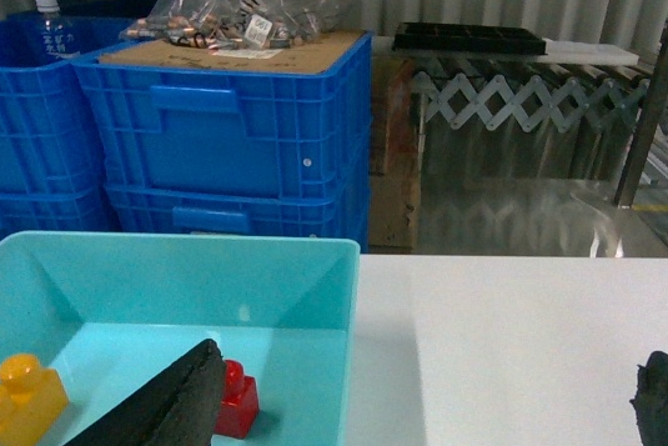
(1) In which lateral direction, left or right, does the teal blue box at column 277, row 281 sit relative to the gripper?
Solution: left
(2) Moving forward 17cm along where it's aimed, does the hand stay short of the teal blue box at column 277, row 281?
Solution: yes
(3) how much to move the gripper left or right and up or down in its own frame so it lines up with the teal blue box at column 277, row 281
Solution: 10.6cm to the left, 18.4cm down
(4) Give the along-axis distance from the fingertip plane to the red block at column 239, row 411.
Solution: 18.0cm
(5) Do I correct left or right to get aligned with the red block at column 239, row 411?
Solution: left
